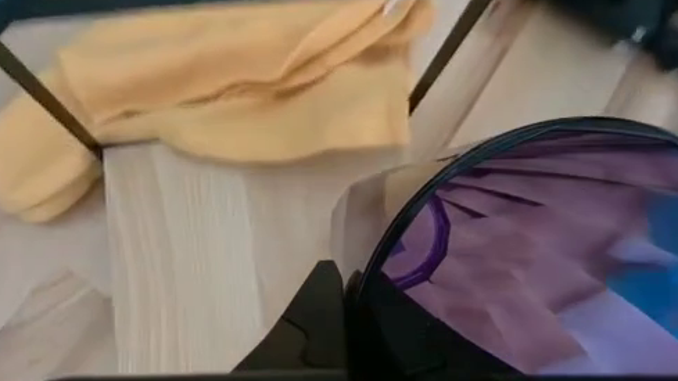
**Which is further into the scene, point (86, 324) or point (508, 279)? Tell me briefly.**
I think point (86, 324).

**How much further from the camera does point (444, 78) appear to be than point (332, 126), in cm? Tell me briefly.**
Close to 10.3cm.

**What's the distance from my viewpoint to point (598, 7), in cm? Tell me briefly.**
It's roughly 38.3cm from the lens.

